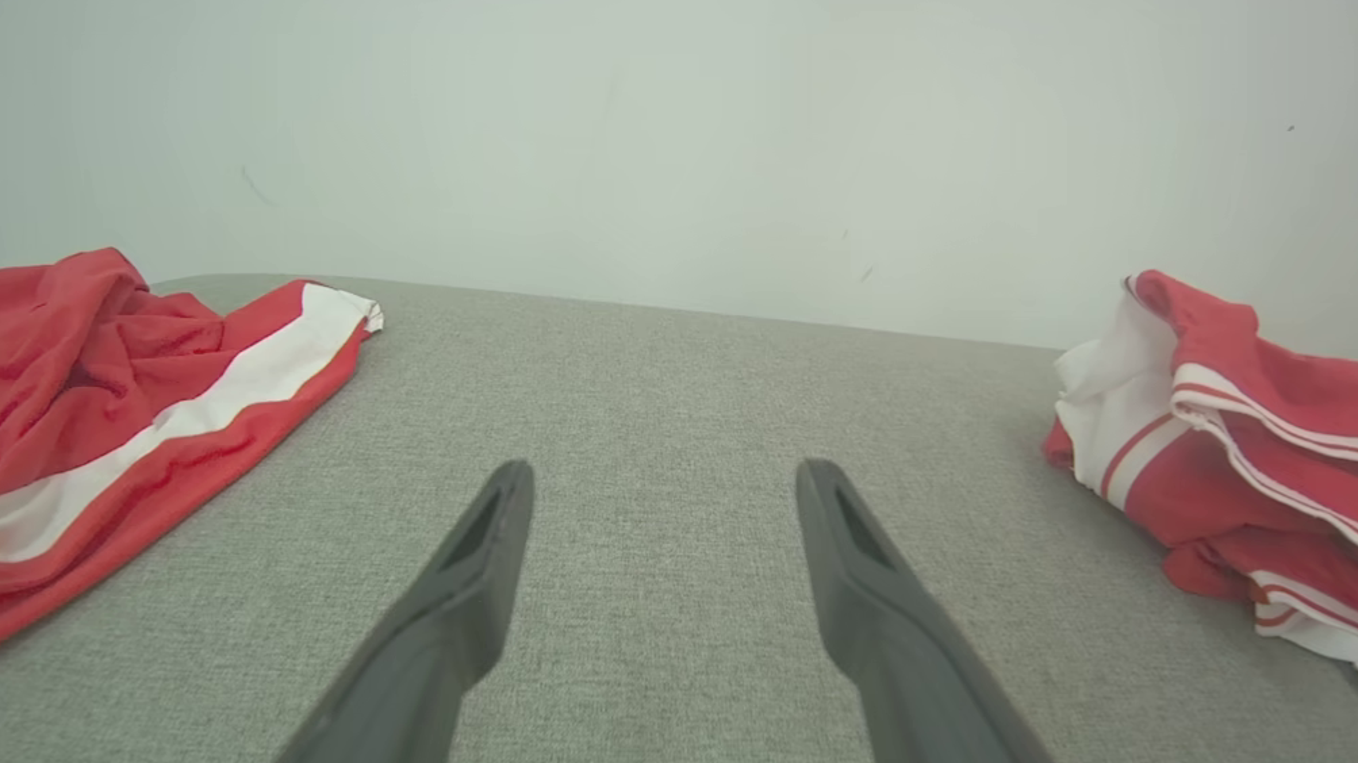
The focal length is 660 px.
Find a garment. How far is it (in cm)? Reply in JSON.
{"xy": [1301, 472], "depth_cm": 23.6}
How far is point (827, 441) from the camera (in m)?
0.330
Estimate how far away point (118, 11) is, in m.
0.524
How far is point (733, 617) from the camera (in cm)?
23.5
